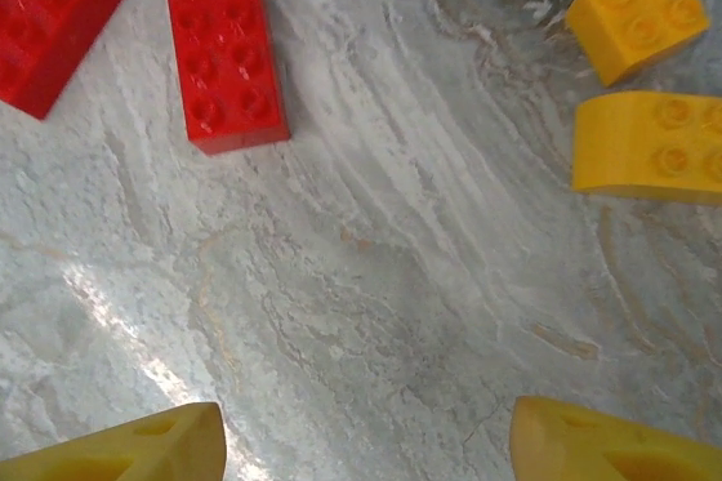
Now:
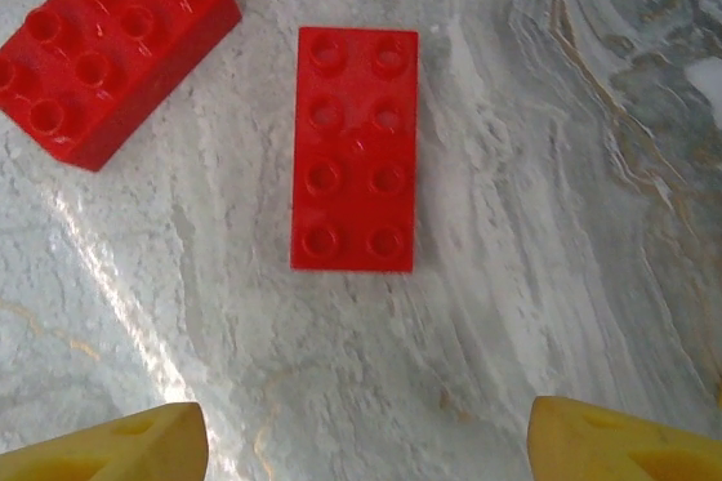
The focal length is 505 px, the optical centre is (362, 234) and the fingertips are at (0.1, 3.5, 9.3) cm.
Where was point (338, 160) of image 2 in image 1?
[207, 52]
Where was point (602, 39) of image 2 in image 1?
out of view
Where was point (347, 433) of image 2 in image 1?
[270, 277]
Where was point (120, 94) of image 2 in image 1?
[43, 45]
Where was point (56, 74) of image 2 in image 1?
out of view
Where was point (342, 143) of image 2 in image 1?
[208, 39]
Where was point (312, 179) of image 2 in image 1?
[190, 69]
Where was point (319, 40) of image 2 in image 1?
out of view
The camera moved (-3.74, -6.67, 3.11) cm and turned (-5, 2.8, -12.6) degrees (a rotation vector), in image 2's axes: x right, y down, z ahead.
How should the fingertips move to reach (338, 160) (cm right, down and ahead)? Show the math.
Same point in image 1: (207, 52)
Lens distortion: small
Without the rotation = (207, 52) rotated by (5, -2.8, 12.6) degrees = (224, -37)
Shift in y = -37 − 160 = -197 px
Pixels from centre = -37 − 234 = -271 px
Depth = (focal length × move down − pixels from centre × move ahead) / shift = (505 × (-6.67) − (-271) × 3.11) / (-197) = (-3368.35 − (-842.81)) / (-197) = -2525.54 / (-197) = 12.8 cm
Right of the camera = (x − centre x) × depth / focal length = (338 − 362) × 12.8 / 505 = -0.6 cm
Down from the camera = (y − centre y) × depth / focal length = (160 − 234) × 12.8 / 505 = -1.9 cm
From the fingertips = (right, down, depth) − fingertips = (-0.6, -1.9, 12.8) − (0.1, 3.5, 9.3) = (-0.7, -5.4, 3.5) cm
Between the fingers? no
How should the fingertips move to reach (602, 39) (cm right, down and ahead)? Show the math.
Same point in image 1: out of view, so can't triangulate
Depth by eye ≈ 15.2 cm
Right of the camera = (x − centre x) × depth / focal length = (602 − 362) × 15.2 / 505 = 7.2 cm
Down from the camera = (y − centre y) × depth / focal length = (39 − 234) × 15.2 / 505 = -5.9 cm
From the fingertips = (right, down, depth) − fingertips = (7.2, -5.9, 15.2) − (0.1, 3.5, 9.3) = (7.1, -9.4, 5.9) cm
Between the fingers? no
